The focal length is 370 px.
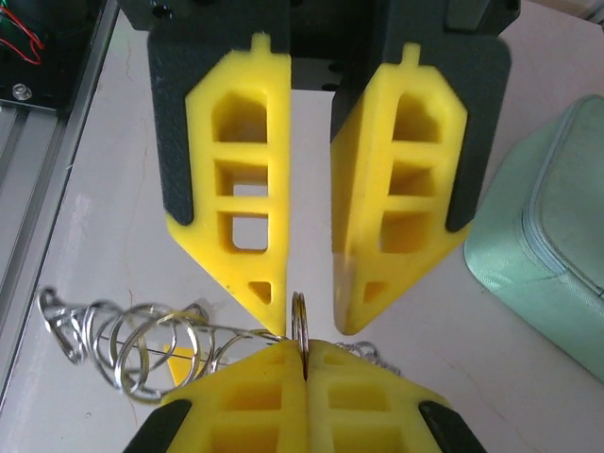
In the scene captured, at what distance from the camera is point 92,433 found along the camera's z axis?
0.815 ft

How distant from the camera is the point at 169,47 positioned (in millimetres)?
68

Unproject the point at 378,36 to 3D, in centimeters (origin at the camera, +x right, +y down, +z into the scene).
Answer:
(1.6, -3.9, 7.5)

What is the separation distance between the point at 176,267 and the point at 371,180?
25.4cm

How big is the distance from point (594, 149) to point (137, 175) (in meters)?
0.428

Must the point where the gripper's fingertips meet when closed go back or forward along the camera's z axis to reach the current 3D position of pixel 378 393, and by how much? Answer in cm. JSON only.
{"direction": "back", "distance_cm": 2.4}

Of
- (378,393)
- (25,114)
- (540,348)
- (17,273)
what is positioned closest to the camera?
(378,393)

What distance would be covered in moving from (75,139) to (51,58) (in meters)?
0.077

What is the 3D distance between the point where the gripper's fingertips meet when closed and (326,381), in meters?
0.024

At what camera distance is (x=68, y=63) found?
32.5 cm

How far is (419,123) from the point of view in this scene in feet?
0.270

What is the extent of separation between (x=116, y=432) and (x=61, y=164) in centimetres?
21.2

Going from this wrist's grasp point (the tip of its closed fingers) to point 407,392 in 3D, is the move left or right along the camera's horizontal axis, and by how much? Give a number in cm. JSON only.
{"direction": "right", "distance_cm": 1.8}

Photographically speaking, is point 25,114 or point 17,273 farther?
point 25,114

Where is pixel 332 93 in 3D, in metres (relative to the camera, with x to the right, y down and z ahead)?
(0.036, -0.146, 0.409)

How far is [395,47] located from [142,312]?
0.876 feet

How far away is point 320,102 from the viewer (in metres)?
0.400

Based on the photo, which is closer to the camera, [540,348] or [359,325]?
[359,325]

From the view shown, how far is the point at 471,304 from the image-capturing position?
365 millimetres

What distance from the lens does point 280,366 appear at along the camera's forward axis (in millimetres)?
76

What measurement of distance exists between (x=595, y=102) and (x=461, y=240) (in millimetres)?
419

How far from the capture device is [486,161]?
7.9 centimetres

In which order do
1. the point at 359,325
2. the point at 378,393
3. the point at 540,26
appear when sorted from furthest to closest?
the point at 540,26, the point at 359,325, the point at 378,393

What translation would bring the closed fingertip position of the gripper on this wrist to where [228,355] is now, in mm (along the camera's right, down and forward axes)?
(-57, 67, 195)

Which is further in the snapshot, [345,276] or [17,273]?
[17,273]

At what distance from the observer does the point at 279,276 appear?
0.272 ft

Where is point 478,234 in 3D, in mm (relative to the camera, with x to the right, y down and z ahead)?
(177, 8, 368)
